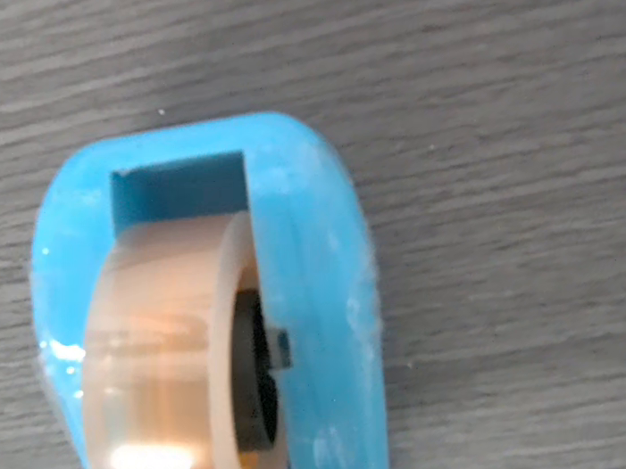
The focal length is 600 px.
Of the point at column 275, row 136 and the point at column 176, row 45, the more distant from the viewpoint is the point at column 176, row 45.
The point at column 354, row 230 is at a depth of 9 cm.
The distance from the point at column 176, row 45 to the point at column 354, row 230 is 7 cm.
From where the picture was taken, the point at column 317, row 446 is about 10 cm away.
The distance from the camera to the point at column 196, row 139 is 9 cm.
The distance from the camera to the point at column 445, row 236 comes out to 13 cm.
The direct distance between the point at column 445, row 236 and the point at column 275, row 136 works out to 5 cm.
